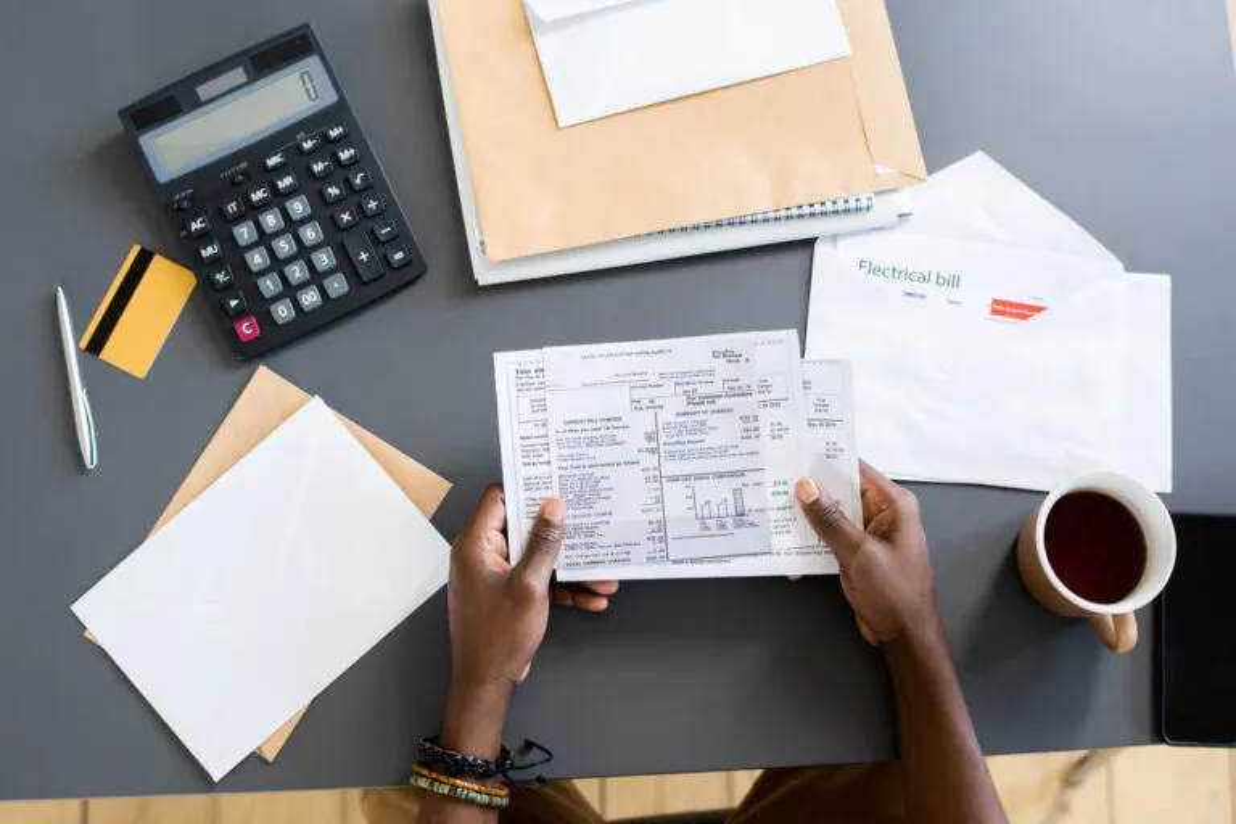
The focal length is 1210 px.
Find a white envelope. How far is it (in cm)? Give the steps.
Location: (266, 588)
Edge pixels: (144, 694), (388, 478)
Size in the image = sqrt((388 - 144)^2 + (694 - 478)^2) = 326 px
Real size ≈ 22.9 cm
Distance from the camera = focal length * real size / size in the image = 1210 * 22.9 / 326 = 85.0 cm
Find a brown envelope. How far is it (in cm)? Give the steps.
Location: (253, 432)
Edge pixels: (269, 370), (272, 760)
Size in the image = sqrt((272 - 269)^2 + (760 - 370)^2) = 390 px
Real size ≈ 27.9 cm
Distance from the camera = focal length * real size / size in the image = 1210 * 27.9 / 390 = 86.6 cm
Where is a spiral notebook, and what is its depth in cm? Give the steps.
Location: (786, 214)
Edge pixels: (644, 235), (874, 201)
Size in the image = sqrt((874 - 644)^2 + (235 - 201)^2) = 232 px
Real size ≈ 16.7 cm
Distance from the camera = focal length * real size / size in the image = 1210 * 16.7 / 232 = 87.1 cm
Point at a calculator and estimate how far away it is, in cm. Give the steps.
Location: (274, 193)
Edge pixels: (213, 65), (335, 319)
Size in the image = sqrt((335 - 213)^2 + (319 - 65)^2) = 282 px
Real size ≈ 20.2 cm
Distance from the camera = focal length * real size / size in the image = 1210 * 20.2 / 282 = 86.7 cm
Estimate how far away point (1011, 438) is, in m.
0.869
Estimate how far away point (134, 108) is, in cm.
86.5
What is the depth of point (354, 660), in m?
0.849
